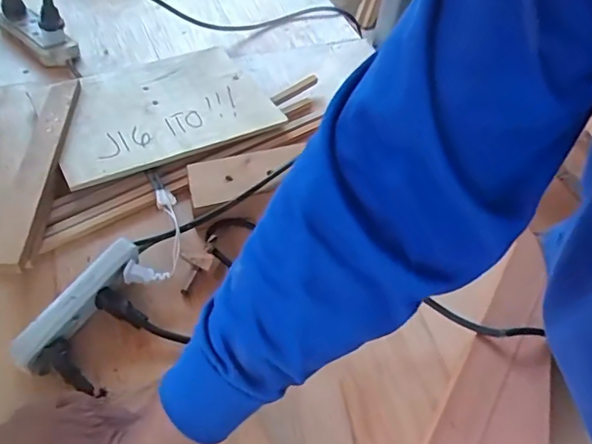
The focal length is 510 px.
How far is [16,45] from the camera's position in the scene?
72.6 cm

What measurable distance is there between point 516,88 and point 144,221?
439mm

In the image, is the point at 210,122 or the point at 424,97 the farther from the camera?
the point at 210,122

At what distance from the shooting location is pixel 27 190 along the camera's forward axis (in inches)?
21.19

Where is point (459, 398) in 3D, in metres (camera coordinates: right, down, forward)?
(0.139, 0.151, 0.450)

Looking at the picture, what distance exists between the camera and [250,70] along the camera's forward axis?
75.7cm

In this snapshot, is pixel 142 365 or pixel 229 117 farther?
pixel 229 117

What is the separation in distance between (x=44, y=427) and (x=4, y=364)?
0.113 meters

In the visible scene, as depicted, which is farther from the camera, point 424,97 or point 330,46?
point 330,46

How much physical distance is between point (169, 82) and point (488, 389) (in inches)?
21.10

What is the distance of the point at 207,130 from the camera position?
2.055ft

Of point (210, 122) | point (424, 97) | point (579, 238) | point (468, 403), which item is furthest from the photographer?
point (210, 122)

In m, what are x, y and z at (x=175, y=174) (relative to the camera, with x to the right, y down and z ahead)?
(-0.144, -0.057, 0.594)

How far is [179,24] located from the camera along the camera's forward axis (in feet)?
2.651

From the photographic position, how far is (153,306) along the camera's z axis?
0.488 meters

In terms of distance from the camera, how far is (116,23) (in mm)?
794

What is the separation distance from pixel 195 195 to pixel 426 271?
1.065 feet

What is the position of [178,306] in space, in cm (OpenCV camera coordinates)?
(-11.6, 8.2, 49.3)

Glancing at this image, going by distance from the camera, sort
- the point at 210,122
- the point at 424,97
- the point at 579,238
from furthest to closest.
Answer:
the point at 210,122 > the point at 579,238 > the point at 424,97

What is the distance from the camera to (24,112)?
66.4 cm

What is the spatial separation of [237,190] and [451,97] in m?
0.364

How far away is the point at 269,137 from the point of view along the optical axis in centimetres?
65.4

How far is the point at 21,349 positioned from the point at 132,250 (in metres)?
0.129
